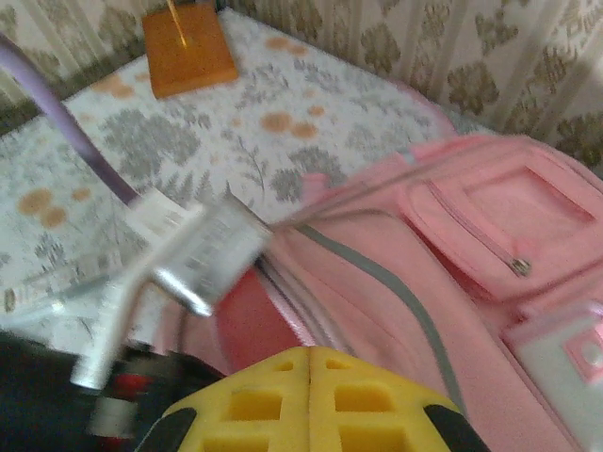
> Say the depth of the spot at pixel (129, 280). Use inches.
Around 4.7 in.
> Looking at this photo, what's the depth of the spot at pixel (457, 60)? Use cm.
Around 44.6 cm.
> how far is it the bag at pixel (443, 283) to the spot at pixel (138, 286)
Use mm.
Around 199 mm.
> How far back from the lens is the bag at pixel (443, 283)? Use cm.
Around 25.0 cm.
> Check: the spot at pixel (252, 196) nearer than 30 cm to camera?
No.
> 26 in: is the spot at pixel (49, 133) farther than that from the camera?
No.
